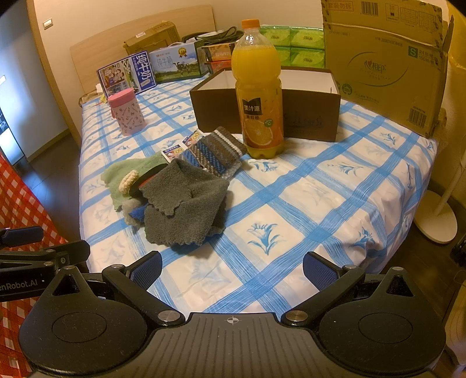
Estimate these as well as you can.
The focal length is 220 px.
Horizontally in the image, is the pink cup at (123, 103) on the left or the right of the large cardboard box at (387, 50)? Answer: Left
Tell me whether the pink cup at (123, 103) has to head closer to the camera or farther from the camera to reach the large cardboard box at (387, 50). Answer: Closer
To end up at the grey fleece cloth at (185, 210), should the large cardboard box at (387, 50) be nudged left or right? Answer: Left
